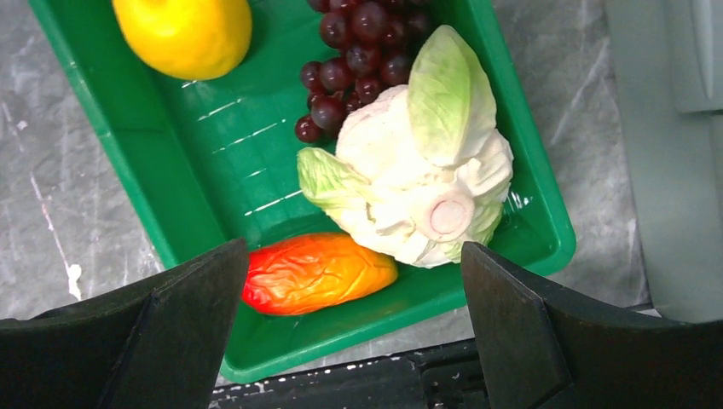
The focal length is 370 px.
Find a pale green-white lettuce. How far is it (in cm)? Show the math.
Position in the image: (410, 187)
Endpoints: (351, 234), (495, 105)
Size in the image = sqrt((495 - 351)^2 + (234 - 105)^2) = 193 px
True size: about 11.1 cm
Depth = focal length * true size / size in the image = 370 * 11.1 / 193 = 21.3 cm
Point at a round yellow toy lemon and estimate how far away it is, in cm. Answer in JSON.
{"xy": [187, 36], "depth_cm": 21.0}
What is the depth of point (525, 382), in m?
0.089
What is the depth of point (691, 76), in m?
0.170
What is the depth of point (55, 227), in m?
0.307
